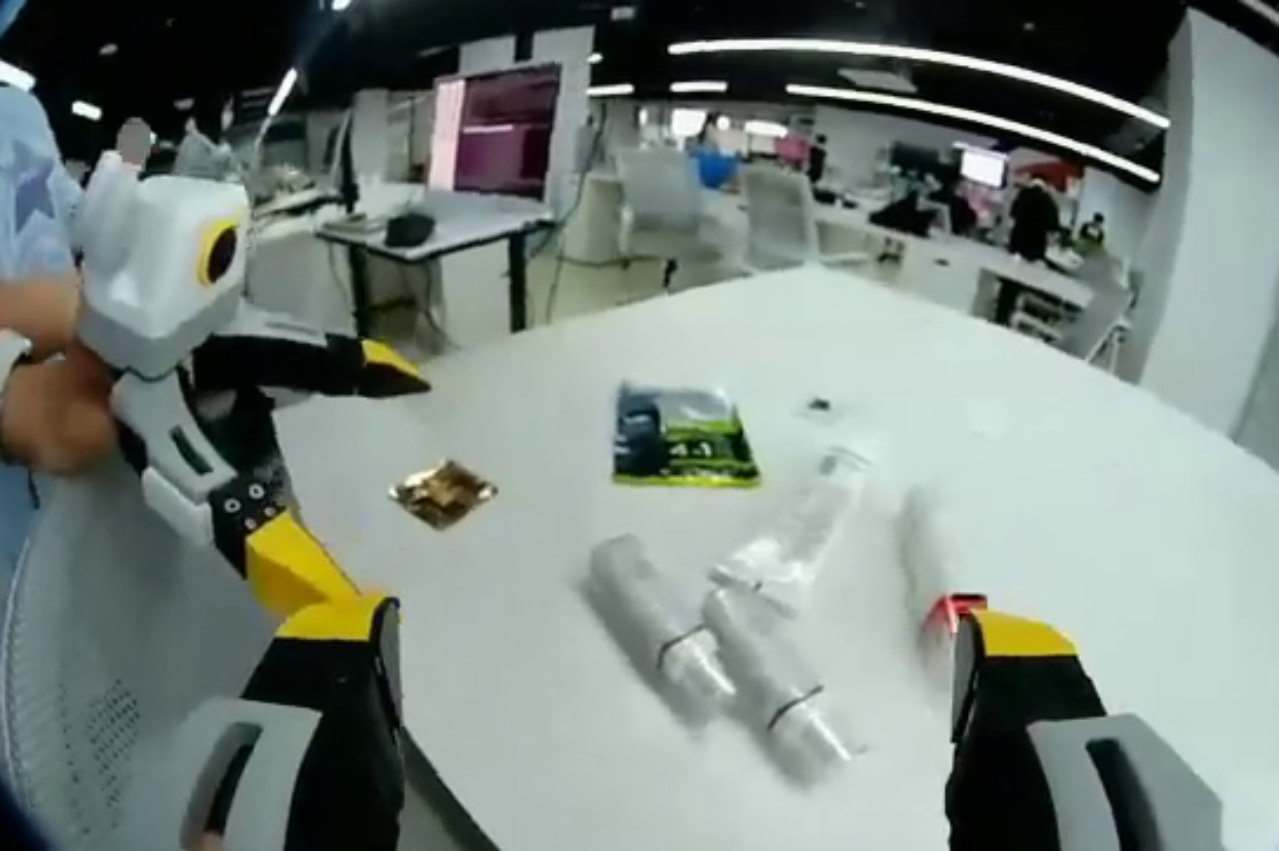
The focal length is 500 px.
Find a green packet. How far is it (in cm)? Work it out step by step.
Pixel: (680, 436)
Edge pixels: (617, 433), (746, 439)
Apparent size = sqrt((746 - 617)**2 + (439 - 433)**2) = 129 px
True size ~ 11.4 cm
Depth = focal length * true size / apparent size = 500 * 11.4 / 129 = 44.2 cm
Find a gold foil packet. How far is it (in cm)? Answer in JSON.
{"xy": [438, 494], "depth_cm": 33.6}
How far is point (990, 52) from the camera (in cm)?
300.2
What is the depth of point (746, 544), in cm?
31.8
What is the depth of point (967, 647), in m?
0.077
